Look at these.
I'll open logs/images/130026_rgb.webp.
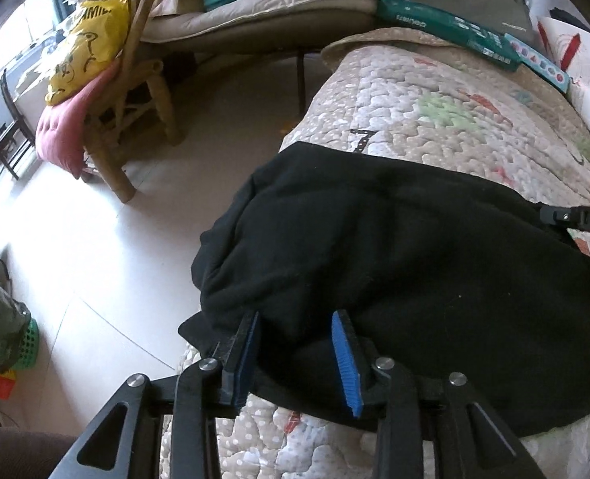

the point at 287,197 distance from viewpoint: 0.145 m.
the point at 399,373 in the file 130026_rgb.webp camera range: 0.065 m.
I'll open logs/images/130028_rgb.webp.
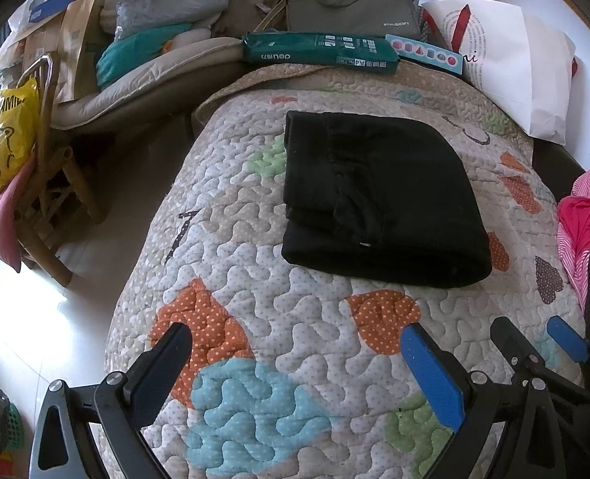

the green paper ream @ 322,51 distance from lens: 0.393 m.
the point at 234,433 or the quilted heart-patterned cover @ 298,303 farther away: The quilted heart-patterned cover @ 298,303.
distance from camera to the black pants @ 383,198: 0.174 m.
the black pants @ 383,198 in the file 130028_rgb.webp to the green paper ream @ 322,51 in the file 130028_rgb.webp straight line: 0.414 m.
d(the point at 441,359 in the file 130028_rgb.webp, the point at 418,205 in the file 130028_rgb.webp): 0.123 m.
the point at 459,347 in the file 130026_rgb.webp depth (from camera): 0.099 m.
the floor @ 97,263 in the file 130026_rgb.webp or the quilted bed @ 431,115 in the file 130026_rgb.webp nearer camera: The quilted bed.
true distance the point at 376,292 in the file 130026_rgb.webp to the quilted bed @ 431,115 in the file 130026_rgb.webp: 0.217 m.
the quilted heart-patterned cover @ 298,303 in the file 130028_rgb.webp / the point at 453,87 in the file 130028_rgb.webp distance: 0.613 m.
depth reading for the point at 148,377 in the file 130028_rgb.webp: 0.064 m.
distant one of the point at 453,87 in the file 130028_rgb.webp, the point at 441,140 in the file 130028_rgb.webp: The point at 453,87 in the file 130028_rgb.webp.
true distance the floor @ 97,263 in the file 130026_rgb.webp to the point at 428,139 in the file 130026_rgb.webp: 0.735 m.
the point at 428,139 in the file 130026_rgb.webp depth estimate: 0.191 m.
